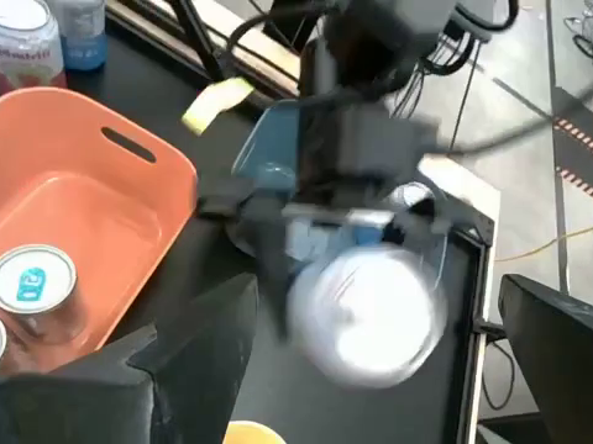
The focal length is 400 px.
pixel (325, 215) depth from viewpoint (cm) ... 24.5
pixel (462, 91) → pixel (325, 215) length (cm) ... 254.0
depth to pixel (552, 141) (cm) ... 258.1
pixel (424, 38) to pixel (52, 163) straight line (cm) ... 40.5
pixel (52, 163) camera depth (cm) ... 45.3
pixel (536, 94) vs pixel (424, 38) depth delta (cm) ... 256.5
